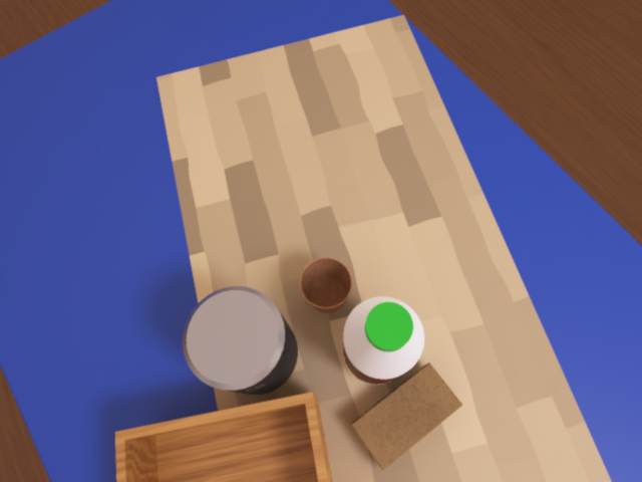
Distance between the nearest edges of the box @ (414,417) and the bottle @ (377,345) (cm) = 0.7 centimetres
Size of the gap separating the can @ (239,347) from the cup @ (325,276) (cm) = 2.4 centimetres
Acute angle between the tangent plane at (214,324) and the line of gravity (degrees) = 90°
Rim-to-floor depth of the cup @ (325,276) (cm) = 4.2 centimetres
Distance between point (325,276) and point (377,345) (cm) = 16.8 centimetres
